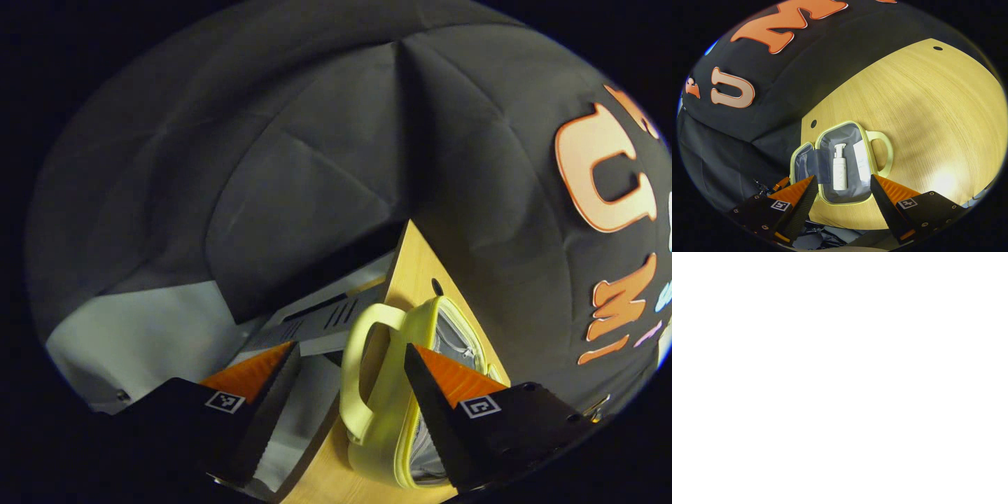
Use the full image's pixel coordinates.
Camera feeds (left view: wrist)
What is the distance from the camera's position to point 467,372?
8.8 cm

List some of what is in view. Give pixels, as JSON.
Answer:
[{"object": "loop handle", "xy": [361, 371]}]

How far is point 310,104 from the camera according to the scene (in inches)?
13.52

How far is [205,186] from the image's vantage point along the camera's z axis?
1.426 feet

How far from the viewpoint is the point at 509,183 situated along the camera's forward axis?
0.363 metres

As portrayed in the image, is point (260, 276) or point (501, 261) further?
point (260, 276)

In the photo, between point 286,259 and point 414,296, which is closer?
point 414,296

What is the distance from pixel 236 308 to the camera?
0.802 m

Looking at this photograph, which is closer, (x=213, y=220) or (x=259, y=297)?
(x=213, y=220)

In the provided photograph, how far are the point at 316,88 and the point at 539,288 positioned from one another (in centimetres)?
78.6

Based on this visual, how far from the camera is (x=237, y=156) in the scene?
403mm

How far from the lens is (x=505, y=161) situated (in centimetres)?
34.0

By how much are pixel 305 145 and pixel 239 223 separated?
273 millimetres

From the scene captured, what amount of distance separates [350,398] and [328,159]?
47.5 cm

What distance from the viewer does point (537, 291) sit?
0.444 metres

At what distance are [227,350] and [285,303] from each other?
0.342 m

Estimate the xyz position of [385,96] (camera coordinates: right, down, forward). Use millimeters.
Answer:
(88, -352, 337)

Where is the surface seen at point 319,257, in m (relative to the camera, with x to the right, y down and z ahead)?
(-0.049, 0.020, 0.657)
